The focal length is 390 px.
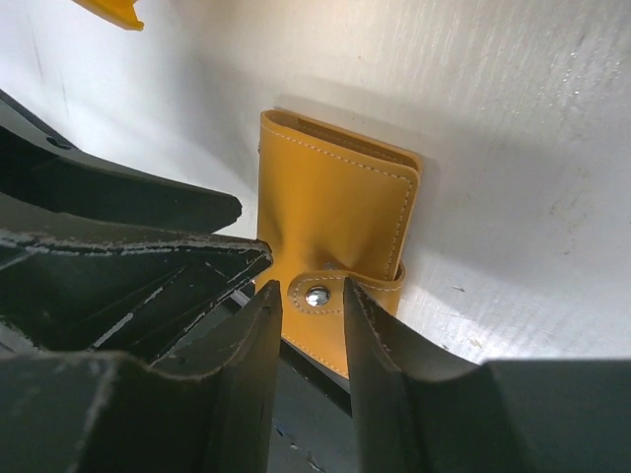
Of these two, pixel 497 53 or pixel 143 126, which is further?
pixel 143 126

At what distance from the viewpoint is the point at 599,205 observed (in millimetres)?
107

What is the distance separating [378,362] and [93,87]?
295mm

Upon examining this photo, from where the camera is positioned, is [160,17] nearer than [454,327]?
No

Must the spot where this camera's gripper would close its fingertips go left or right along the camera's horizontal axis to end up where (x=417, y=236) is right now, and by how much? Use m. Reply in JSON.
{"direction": "right", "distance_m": 0.040}

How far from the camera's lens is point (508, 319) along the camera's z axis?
0.136 metres

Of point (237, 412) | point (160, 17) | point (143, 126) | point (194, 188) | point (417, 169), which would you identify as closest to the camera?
point (237, 412)

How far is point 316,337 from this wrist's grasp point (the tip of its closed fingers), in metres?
0.036

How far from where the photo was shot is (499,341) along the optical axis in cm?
14.1

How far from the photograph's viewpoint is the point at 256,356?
7.9cm

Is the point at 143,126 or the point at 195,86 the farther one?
the point at 143,126

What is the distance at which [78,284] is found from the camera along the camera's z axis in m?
0.117

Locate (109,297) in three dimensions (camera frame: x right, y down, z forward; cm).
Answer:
(-6.8, 1.8, 12.6)

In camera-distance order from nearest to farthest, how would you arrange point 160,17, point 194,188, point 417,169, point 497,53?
point 497,53 → point 417,169 → point 194,188 → point 160,17

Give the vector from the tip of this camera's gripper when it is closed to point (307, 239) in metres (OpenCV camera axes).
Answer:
(-0.003, -0.018, 0.008)

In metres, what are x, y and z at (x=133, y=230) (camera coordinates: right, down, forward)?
(-0.060, -0.004, 0.126)

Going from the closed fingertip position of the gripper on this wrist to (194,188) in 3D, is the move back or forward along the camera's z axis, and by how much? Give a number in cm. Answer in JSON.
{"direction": "forward", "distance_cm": 2.8}

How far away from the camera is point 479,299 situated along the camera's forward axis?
0.460 feet

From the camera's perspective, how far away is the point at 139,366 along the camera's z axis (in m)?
0.036

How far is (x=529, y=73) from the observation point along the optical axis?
0.106 metres

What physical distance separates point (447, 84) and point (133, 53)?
19.4 cm

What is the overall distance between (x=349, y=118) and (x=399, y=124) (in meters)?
0.022

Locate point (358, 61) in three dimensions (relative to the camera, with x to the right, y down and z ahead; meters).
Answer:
(0.015, -0.065, 0.137)

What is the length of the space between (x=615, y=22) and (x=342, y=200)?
87 millimetres

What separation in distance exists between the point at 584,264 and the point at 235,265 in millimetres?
117

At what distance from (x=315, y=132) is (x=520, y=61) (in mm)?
77

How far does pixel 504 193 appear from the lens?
122mm
